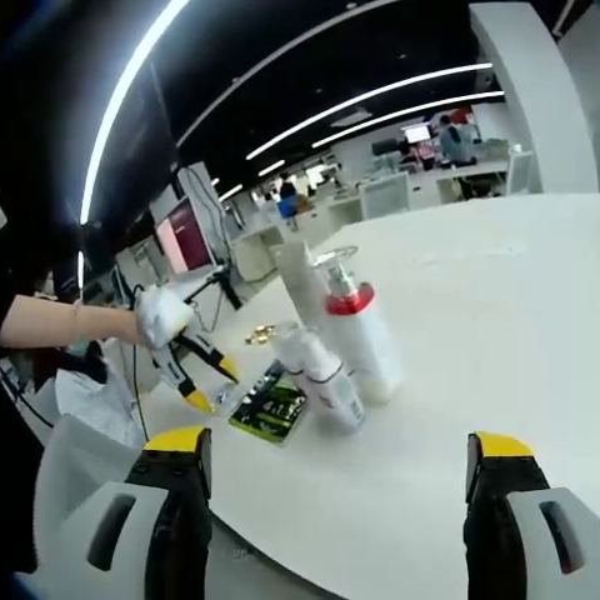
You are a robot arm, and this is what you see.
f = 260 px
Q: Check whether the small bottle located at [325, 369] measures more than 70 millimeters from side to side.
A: no
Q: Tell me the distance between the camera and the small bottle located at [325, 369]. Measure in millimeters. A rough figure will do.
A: 218
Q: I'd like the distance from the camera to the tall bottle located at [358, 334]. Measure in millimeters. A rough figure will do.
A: 229
